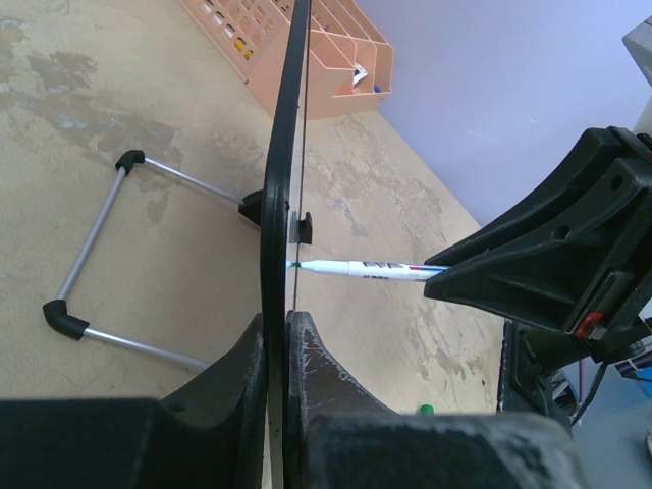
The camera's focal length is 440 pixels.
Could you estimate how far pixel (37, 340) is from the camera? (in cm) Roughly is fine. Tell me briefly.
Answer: Maybe 22 centimeters.
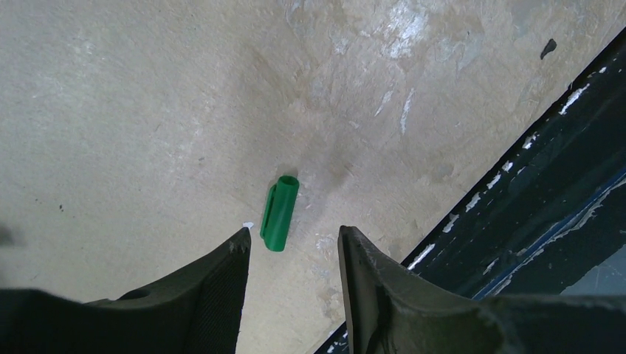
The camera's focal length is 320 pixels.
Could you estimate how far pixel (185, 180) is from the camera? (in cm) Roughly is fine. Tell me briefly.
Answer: Maybe 16 centimeters.
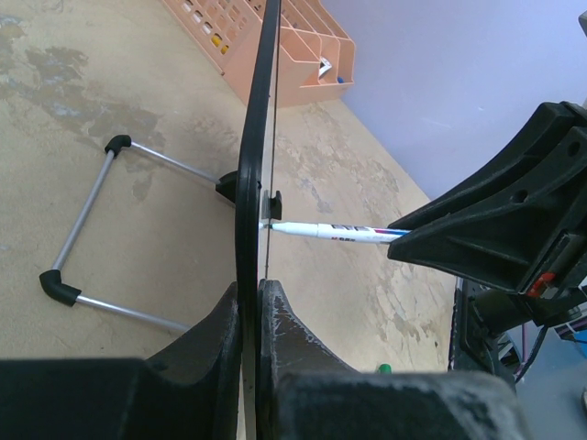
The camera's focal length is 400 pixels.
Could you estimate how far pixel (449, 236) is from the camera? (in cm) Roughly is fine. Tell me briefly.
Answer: Maybe 24 centimeters.
